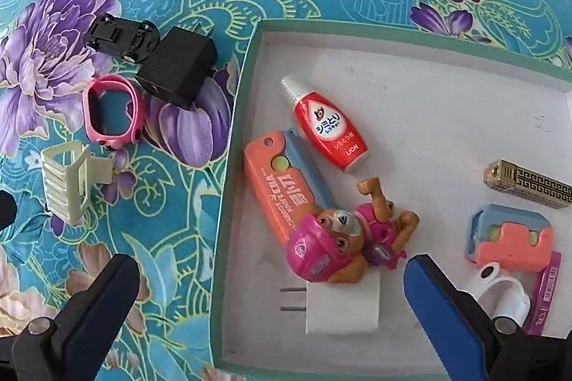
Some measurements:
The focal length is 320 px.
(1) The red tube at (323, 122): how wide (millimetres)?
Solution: Around 27 millimetres.
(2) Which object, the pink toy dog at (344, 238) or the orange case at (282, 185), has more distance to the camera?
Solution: The orange case.
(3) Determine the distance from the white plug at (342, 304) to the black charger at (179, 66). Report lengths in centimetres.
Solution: Around 18.6 centimetres.
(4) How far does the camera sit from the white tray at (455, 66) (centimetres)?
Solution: Around 21.5 centimetres.
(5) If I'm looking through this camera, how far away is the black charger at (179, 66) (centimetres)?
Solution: Around 21.3 centimetres.
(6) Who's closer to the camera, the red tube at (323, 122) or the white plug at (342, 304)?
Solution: The white plug.
